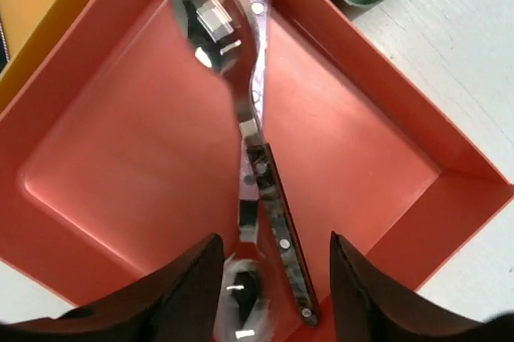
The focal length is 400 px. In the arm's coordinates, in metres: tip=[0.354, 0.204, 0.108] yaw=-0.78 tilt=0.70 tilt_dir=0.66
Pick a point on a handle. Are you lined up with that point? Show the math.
Handle: pixel (262, 157)
Spot straight below the gripper: (266, 202)
Gap right in the image ≈ -0.002 m
Gap up in the image ≈ 0.026 m
Image right, in the arm's axes = (cos(yaw), sin(yaw)) = (cos(-0.78), sin(-0.78)) = (0.711, -0.703)
Image up, in the arm's axes = (-sin(yaw), cos(yaw)) = (0.703, 0.711)
Move = gap right · image right + gap up · image up = -0.002 · (0.711, -0.703) + 0.026 · (0.703, 0.711) = (0.017, 0.020) m
New position = tip + move = (0.354, 0.204) + (0.017, 0.020) = (0.371, 0.224) m
Distance to move = √(0.017² + 0.020²) = 0.026 m
Lined up (within 0.02 m)? 0.026 ≥ 0.02, so no
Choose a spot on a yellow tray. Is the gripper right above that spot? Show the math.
Yellow tray: pixel (31, 35)
Spot straight below the gripper: (266, 202)
Gap right in the image ≈ -0.096 m
Gap up in the image ≈ 0.079 m
Image right, in the arm's axes = (cos(yaw), sin(yaw)) = (cos(-0.78), sin(-0.78)) = (0.711, -0.703)
Image up, in the arm's axes = (-sin(yaw), cos(yaw)) = (0.703, 0.711)
Move = gap right · image right + gap up · image up = -0.096 · (0.711, -0.703) + 0.079 · (0.703, 0.711) = (-0.013, 0.124) m
New position = tip + move = (0.354, 0.204) + (-0.013, 0.124) = (0.341, 0.328) m
Distance to move = √((-0.013)² + 0.124²) = 0.125 m
Lined up (within 0.02 m)? 0.125 ≥ 0.02, so no
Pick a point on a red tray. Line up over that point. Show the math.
Red tray: pixel (105, 171)
Spot straight below the gripper: (266, 202)
Gap right in the image ≈ -0.093 m
Gap up in the image ≈ 0.017 m
Image right, in the arm's axes = (cos(yaw), sin(yaw)) = (cos(-0.78), sin(-0.78)) = (0.711, -0.703)
Image up, in the arm's axes = (-sin(yaw), cos(yaw)) = (0.703, 0.711)
Move = gap right · image right + gap up · image up = -0.093 · (0.711, -0.703) + 0.017 · (0.703, 0.711) = (-0.054, 0.077) m
New position = tip + move = (0.354, 0.204) + (-0.054, 0.077) = (0.300, 0.281) m
Distance to move = √((-0.054)² + 0.077²) = 0.094 m
Lined up to begin with (within 0.02 m)? 0.094 ≥ 0.02, so no
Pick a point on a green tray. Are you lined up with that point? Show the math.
Green tray: pixel (350, 5)
Spot straight below the gripper: (266, 202)
Gap right in the image ≈ 0.038 m
Gap up in the image ≈ 0.098 m
Image right, in the arm's axes = (cos(yaw), sin(yaw)) = (cos(-0.78), sin(-0.78)) = (0.711, -0.703)
Image up, in the arm's axes = (-sin(yaw), cos(yaw)) = (0.703, 0.711)
Move = gap right · image right + gap up · image up = 0.038 · (0.711, -0.703) + 0.098 · (0.703, 0.711) = (0.096, 0.043) m
New position = tip + move = (0.354, 0.204) + (0.096, 0.043) = (0.450, 0.247) m
Distance to move = √(0.096² + 0.043²) = 0.105 m
Lined up (within 0.02 m)? 0.105 ≥ 0.02, so no
